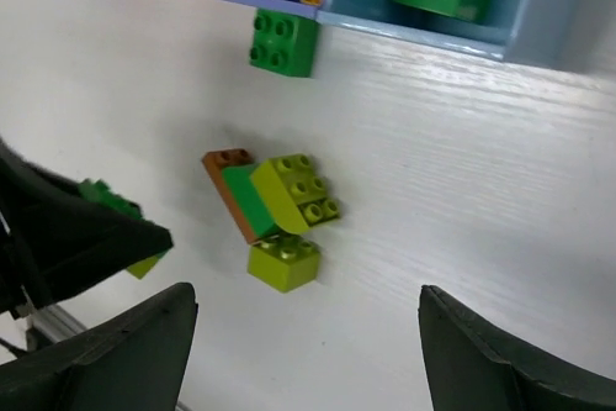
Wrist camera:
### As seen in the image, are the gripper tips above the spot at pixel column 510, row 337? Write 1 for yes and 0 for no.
1.

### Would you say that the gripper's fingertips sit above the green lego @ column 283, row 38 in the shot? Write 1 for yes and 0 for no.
0.

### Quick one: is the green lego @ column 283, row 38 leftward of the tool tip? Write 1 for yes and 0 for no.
1

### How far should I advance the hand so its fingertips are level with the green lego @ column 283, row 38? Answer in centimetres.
16.7 cm more.

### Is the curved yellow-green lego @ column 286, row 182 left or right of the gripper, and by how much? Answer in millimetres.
16 mm left, more or less.

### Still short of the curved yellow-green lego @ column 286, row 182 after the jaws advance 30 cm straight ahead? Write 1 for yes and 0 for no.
0

